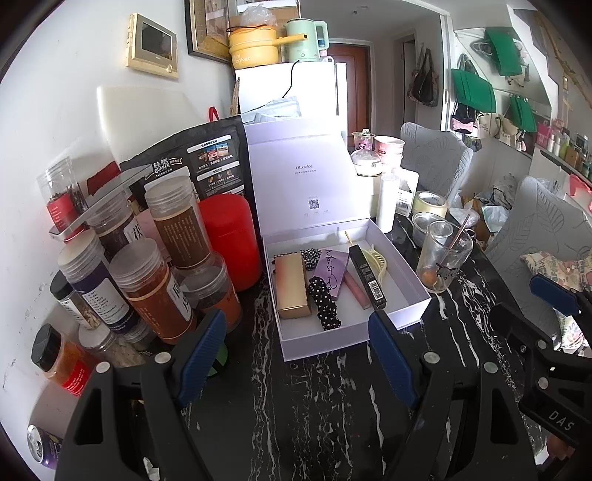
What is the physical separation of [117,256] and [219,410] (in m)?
0.225

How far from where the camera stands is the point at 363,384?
25.2 cm

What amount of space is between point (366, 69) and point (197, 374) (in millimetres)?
4201

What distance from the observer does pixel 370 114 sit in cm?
315.9

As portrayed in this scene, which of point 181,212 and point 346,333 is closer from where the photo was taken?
point 181,212

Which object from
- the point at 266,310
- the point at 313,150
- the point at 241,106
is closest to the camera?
the point at 266,310

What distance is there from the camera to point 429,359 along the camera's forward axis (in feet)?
0.223

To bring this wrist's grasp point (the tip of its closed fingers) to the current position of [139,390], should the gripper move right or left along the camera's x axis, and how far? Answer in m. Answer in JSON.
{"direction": "left", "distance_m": 0.056}

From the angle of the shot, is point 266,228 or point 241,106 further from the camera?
point 241,106

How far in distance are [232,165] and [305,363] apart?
0.357 m

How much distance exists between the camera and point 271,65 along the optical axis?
2.461ft

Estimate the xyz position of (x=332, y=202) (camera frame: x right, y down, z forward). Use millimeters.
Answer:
(74, -97, 442)

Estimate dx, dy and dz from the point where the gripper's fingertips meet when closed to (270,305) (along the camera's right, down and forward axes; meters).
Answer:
(-0.040, 0.056, 0.236)

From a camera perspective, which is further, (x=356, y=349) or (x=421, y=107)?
(x=421, y=107)

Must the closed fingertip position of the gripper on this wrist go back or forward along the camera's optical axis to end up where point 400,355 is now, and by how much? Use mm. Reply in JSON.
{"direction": "back", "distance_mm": 55}

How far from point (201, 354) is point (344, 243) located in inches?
16.44

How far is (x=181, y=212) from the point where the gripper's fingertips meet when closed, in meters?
0.172

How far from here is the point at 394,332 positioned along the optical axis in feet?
0.294

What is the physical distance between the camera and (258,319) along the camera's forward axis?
34.8 centimetres

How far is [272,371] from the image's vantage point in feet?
0.916

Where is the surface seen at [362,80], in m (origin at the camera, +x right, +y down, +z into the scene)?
(1.110, -2.809, 2.862)

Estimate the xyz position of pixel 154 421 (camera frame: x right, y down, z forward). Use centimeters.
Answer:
(-4.0, 4.9, 4.2)

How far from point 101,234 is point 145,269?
0.077m

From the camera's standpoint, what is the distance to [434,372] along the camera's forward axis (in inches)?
2.39

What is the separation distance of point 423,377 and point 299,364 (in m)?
0.252

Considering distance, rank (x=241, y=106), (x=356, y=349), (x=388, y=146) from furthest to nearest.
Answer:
(x=241, y=106)
(x=388, y=146)
(x=356, y=349)

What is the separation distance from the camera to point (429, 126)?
1696 millimetres
